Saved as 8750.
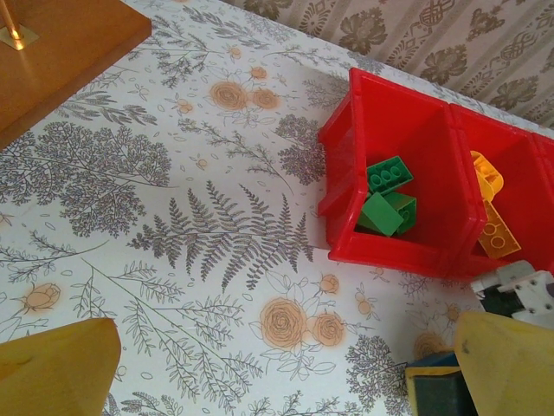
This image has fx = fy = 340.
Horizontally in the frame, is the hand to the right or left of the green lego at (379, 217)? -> Left.
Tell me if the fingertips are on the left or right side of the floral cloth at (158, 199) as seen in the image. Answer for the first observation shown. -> Right.
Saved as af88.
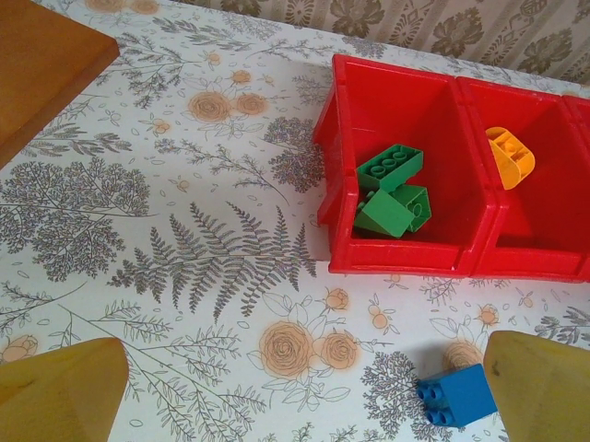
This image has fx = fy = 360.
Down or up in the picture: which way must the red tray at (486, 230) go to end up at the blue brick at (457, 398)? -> Down.
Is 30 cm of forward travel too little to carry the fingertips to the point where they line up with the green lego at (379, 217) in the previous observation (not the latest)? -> Nope.
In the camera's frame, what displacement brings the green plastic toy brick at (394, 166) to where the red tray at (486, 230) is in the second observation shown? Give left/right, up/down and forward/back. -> 5.7 cm right, then 5.8 cm down, then 5.6 cm back.
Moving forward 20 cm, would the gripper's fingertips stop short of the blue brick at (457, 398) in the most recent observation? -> Nope.
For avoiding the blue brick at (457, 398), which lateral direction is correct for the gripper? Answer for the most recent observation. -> Left.
